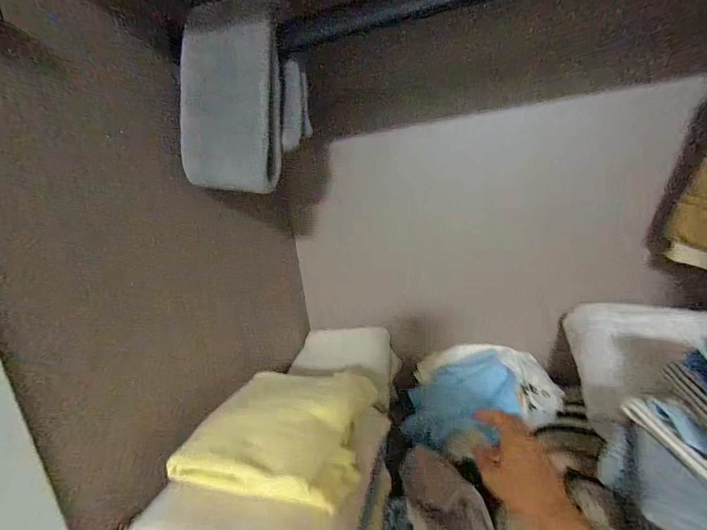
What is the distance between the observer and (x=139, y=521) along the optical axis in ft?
1.13

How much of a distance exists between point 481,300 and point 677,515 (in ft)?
1.91

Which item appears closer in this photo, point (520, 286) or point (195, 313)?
point (195, 313)

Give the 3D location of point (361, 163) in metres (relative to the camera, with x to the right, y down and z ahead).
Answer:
(0.020, -0.241, 0.822)

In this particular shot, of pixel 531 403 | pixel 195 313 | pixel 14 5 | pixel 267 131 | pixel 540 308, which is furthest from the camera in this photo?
pixel 540 308

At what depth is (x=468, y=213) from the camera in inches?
34.07

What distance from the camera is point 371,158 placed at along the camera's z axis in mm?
827

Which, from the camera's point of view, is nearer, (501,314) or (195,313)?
(195,313)

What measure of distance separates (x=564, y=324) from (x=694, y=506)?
364 mm

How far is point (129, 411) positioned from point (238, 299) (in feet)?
0.72

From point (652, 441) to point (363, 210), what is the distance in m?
0.67

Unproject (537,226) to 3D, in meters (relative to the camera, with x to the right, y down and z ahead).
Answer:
(0.415, -0.087, 0.779)

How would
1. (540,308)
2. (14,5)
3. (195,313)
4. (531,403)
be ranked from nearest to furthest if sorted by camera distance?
(14,5) < (195,313) < (531,403) < (540,308)

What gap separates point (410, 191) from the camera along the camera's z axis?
88.1 centimetres

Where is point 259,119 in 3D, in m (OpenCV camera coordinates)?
(-0.118, -0.181, 0.432)

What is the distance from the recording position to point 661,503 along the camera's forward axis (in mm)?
319

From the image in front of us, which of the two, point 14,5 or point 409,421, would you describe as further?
point 409,421

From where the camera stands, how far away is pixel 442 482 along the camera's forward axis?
511 millimetres

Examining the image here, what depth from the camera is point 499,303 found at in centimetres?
85.6

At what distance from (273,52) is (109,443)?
48.5cm

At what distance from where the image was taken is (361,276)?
0.90 metres

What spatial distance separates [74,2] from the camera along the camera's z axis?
340 mm

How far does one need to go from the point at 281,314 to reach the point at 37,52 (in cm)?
49.6
